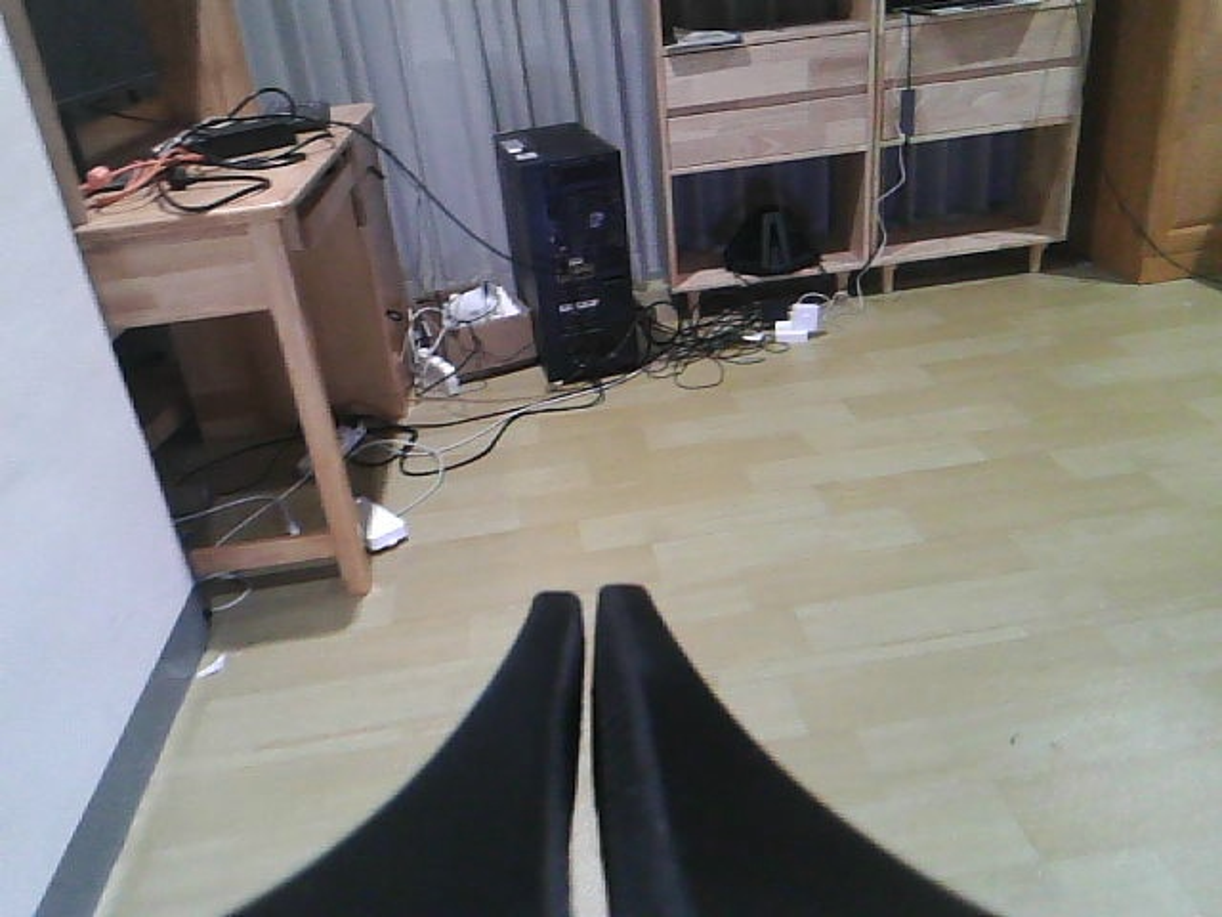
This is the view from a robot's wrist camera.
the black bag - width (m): 0.229
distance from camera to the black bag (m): 2.772
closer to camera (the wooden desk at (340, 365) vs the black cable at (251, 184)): black cable
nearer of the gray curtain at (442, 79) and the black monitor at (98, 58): black monitor
